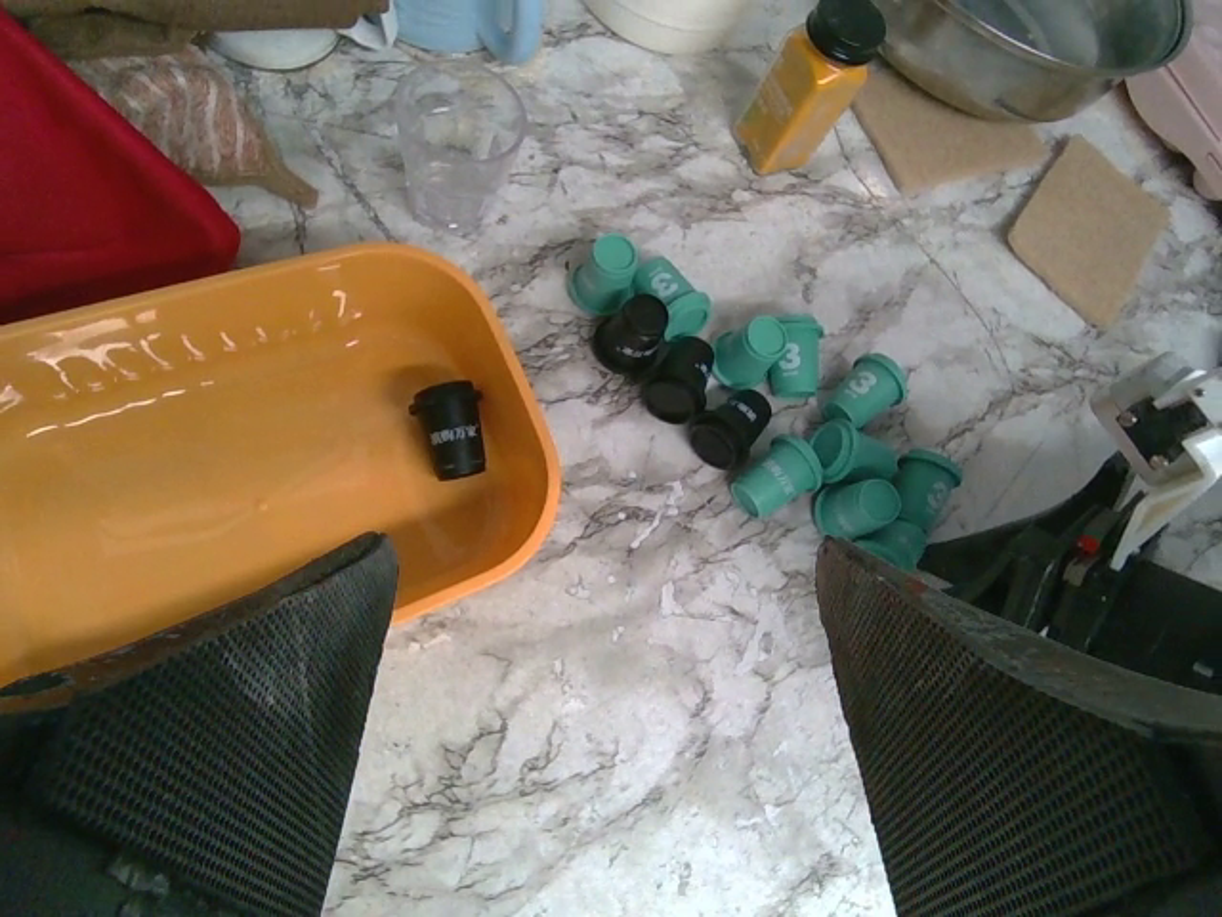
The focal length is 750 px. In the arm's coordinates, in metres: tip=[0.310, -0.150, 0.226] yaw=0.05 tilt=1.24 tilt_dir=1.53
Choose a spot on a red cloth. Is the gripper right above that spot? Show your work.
Red cloth: pixel (104, 220)
Going straight down, the gripper lands at: (469, 654)
Offset right in the image ~ -0.184 m
Offset up in the image ~ 0.187 m
Image right, in the arm's axes = (cos(yaw), sin(yaw)) = (cos(0.05), sin(0.05)) = (0.999, 0.050)
Image up, in the arm's axes = (-sin(yaw), cos(yaw)) = (-0.050, 0.999)
Move = offset right * image right + offset up * image up = -0.184 * (0.999, 0.050) + 0.187 * (-0.050, 0.999) = (-0.193, 0.178) m
Goal = tip + move = (0.310, -0.150) + (-0.193, 0.178) = (0.117, 0.028) m
Distance to move = sqrt((-0.193)**2 + 0.178**2) = 0.263 m
Lined up (within 0.02 m)? 0.263 >= 0.02, so no
